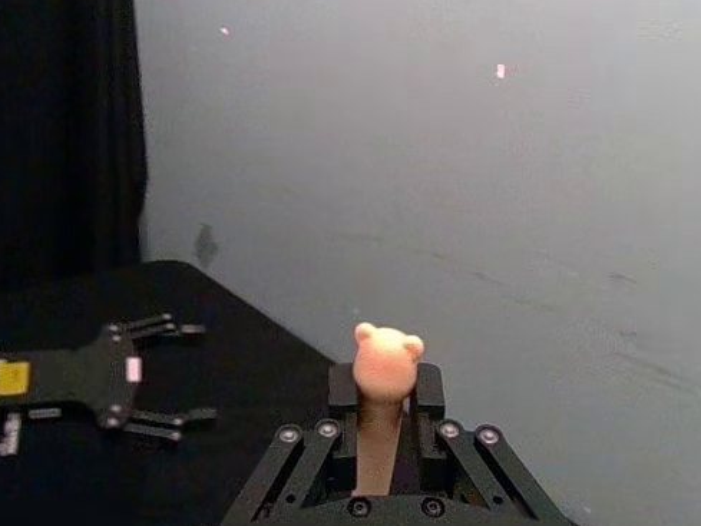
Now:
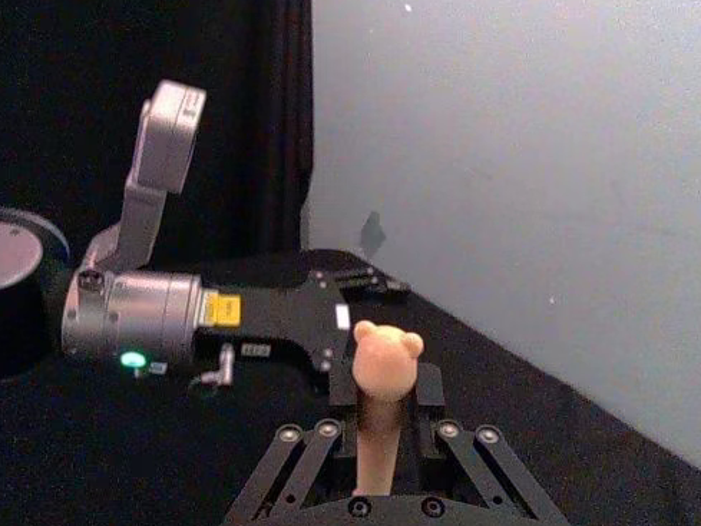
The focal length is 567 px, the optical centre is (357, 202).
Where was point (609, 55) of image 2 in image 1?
[391, 97]
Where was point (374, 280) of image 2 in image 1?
[170, 325]
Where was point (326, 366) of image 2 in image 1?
[112, 422]
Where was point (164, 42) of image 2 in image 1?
out of view
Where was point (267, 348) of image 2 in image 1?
[56, 410]
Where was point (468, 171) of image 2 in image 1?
[285, 191]
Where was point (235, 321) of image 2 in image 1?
[22, 389]
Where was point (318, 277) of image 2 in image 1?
[113, 331]
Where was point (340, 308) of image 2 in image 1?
[131, 361]
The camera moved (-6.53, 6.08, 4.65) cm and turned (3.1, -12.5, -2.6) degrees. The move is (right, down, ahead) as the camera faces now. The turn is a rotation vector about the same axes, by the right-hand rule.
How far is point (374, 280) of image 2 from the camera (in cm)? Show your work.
In image 1: (170, 325)
Lens distortion: small
With the camera's turn undone = (170, 325) rotated by (-3.1, 12.5, 2.6) degrees = (293, 345)
Disparity in x = 293 − 374 = -81 px
Pixels from centre = 293 − 357 = -64 px
Depth = (focal length × move right − pixels from centre × move ahead) / disparity = (567 × (-6.53) − (-64) × 4.65) / (-81) = (-3702.51 − (-297.6)) / (-81) = -3404.91 / (-81) = 42.0 cm
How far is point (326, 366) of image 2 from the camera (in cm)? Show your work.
In image 1: (112, 422)
Lens distortion: small
With the camera's turn undone = (112, 422) rotated by (-3.1, 12.5, 2.6) degrees = (235, 434)
Disparity in x = 235 − 326 = -91 px
Pixels from centre = 235 − 357 = -122 px
Depth = (focal length × move right − pixels from centre × move ahead) / disparity = (567 × (-6.53) − (-122) × 4.65) / (-91) = (-3702.51 − (-567.3)) / (-91) = -3135.21 / (-91) = 34.5 cm
